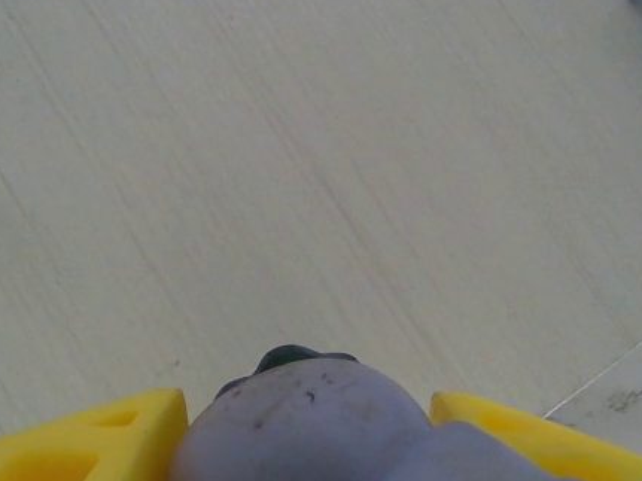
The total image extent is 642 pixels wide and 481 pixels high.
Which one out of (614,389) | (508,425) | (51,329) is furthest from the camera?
(614,389)

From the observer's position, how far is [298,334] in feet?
0.41

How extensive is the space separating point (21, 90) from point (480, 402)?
11.3cm

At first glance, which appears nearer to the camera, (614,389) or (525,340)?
(525,340)

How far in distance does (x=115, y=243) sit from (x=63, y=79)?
0.04 meters

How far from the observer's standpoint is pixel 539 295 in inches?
5.28

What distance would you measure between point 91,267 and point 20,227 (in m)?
0.02

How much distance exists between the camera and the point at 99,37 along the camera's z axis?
0.428 ft

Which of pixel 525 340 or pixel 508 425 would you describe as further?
pixel 525 340

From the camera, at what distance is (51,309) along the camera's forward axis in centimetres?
11.9

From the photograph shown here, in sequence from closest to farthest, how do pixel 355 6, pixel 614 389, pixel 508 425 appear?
pixel 508 425, pixel 355 6, pixel 614 389

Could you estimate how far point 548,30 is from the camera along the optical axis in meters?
0.15

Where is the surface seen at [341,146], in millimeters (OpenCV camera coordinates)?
(5, -21, 134)

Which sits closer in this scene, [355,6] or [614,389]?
[355,6]

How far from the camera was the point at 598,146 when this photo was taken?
0.14m

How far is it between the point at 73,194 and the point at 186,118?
3.0 centimetres

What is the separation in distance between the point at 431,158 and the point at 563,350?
0.173 feet

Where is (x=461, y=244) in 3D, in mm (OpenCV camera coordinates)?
(32, 1, 134)

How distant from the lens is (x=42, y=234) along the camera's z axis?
0.12m

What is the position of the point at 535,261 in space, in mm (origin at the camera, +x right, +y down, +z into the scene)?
(49, 5, 135)

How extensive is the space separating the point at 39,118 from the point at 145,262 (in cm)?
4.0

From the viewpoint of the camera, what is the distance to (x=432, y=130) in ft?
0.45

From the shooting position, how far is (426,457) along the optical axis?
6.5cm
